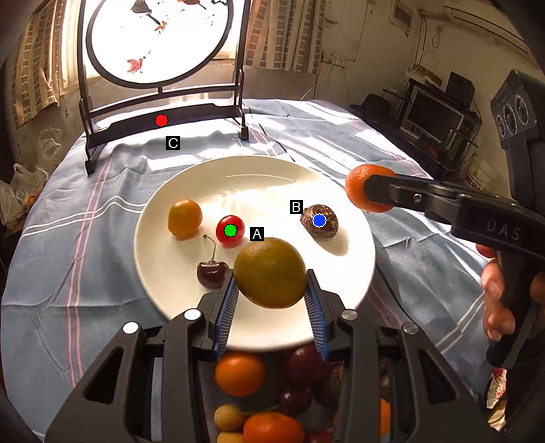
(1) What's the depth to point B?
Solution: 233 millimetres.
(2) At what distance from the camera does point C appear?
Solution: 368 millimetres.
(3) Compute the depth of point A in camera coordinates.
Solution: 208 millimetres.
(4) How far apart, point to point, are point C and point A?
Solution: 340 millimetres.
